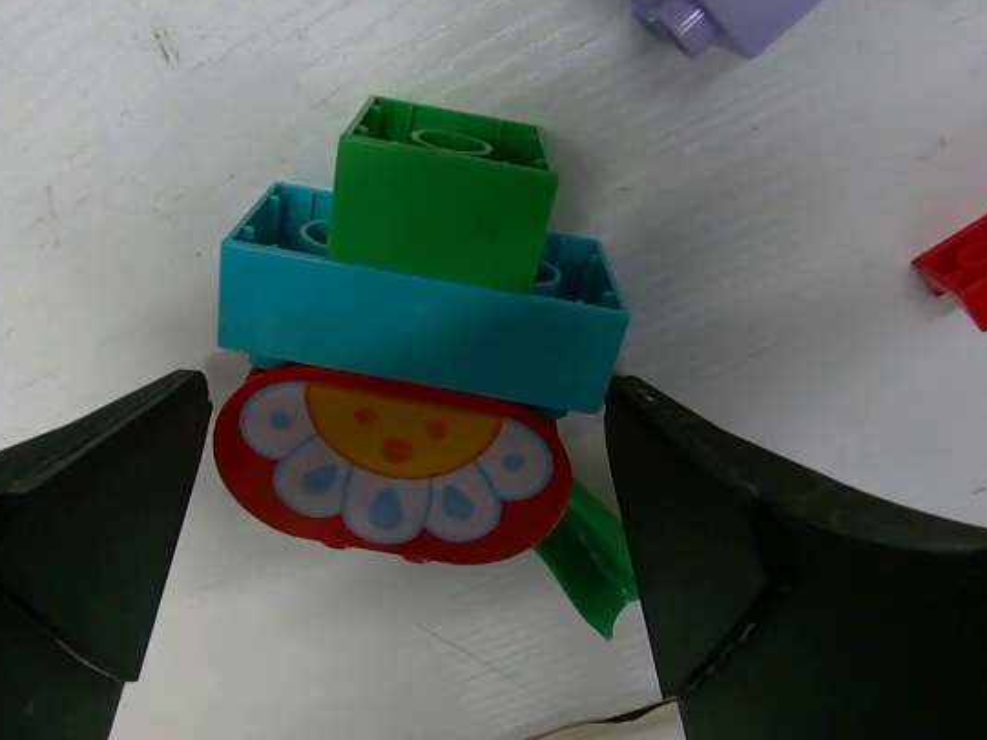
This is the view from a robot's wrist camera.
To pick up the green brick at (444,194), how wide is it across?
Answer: Around 31 mm.
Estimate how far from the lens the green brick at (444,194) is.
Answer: Around 104 mm.
